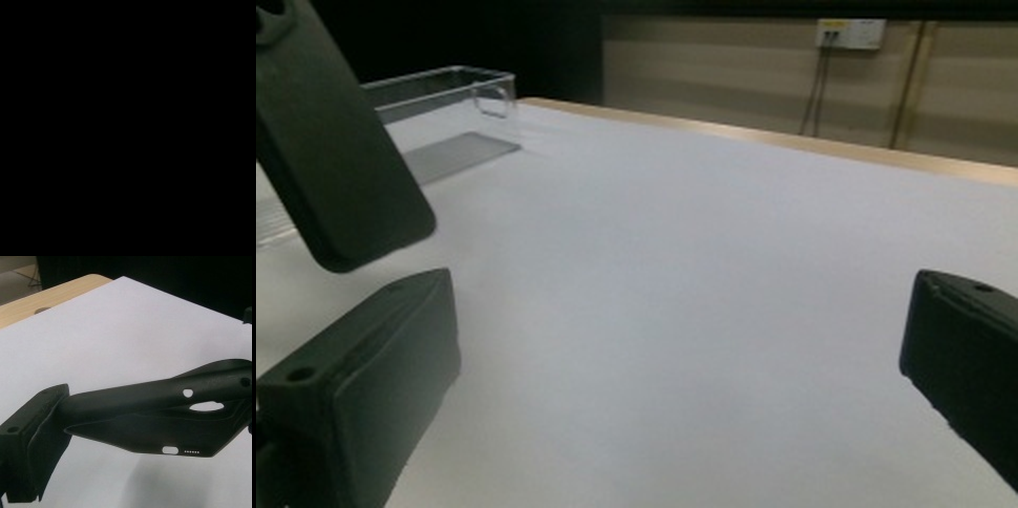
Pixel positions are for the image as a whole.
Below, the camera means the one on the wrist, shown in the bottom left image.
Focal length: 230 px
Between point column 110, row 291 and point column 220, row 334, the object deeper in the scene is point column 110, row 291.
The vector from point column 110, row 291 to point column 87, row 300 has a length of 7.3 cm.
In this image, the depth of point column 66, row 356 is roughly 36.0 cm.
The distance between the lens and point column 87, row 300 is 49.3 cm.
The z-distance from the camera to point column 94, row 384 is 32.3 cm.
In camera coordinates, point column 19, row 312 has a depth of 47.1 cm.
